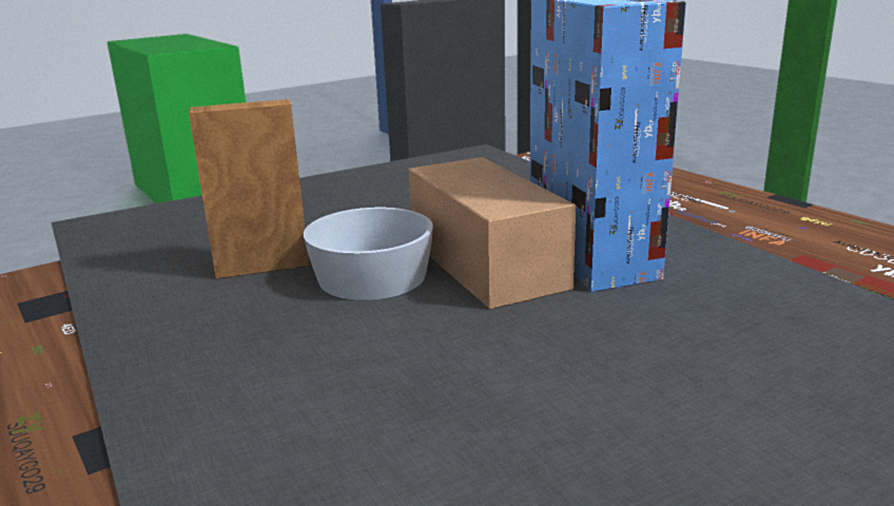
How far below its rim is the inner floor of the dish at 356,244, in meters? 0.029 m.
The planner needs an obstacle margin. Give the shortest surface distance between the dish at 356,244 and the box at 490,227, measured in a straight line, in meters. 0.005 m.
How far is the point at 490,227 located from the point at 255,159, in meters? 0.162 m.
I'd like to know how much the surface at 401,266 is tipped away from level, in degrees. 80 deg.
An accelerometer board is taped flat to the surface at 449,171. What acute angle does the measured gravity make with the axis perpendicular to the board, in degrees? 0 deg.
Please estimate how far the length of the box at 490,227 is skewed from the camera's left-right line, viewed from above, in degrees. 66 deg.
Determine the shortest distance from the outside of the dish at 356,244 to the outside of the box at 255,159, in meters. 0.008 m.
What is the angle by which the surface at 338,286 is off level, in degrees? 77 deg.
